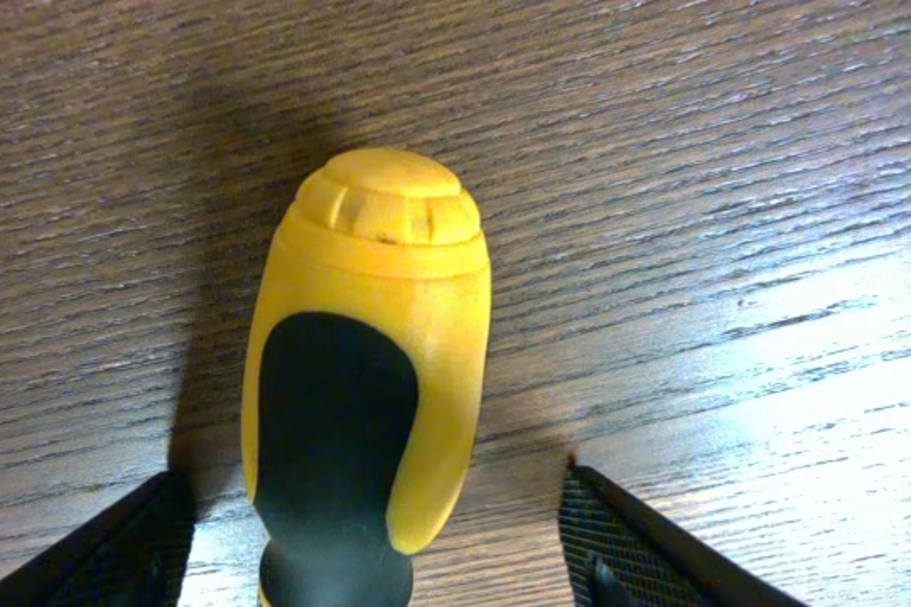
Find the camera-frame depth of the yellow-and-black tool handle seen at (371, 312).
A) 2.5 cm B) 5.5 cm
B
